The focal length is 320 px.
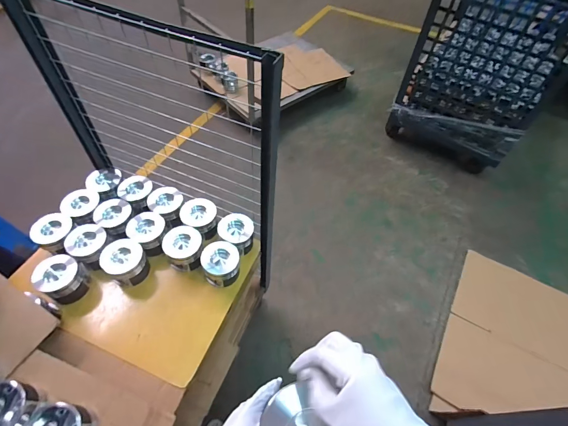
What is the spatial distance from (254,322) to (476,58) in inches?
67.48

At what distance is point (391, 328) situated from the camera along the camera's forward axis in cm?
143.3

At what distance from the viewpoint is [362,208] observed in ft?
5.941

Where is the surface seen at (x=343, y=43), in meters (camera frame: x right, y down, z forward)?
(0.481, -1.369, 2.538)

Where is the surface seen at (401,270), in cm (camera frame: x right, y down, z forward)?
(60.1, 29.3, 161.5)

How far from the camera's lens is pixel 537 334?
1455 mm

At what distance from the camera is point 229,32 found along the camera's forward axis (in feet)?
7.259

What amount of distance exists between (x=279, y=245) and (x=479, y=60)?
1.377 m

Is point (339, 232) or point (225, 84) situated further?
point (225, 84)

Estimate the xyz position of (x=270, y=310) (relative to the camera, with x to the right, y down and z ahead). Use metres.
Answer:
(-0.065, 0.462, 1.494)

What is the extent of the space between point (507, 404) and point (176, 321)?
1436 millimetres

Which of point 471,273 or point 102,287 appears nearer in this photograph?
point 102,287

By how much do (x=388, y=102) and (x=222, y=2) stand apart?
4.317 ft

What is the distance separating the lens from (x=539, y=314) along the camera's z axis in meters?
1.493

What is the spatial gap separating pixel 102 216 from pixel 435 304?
4.873 ft

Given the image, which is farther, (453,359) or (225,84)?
(225,84)

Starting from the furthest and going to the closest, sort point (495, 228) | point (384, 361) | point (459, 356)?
point (495, 228), point (459, 356), point (384, 361)

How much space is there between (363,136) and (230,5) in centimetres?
126.4

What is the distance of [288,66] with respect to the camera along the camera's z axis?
2.162 metres

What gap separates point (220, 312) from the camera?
0.968 meters

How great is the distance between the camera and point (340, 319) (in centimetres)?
146.2

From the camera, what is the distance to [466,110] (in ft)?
5.556

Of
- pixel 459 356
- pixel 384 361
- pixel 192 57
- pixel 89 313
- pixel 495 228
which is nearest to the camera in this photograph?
pixel 89 313
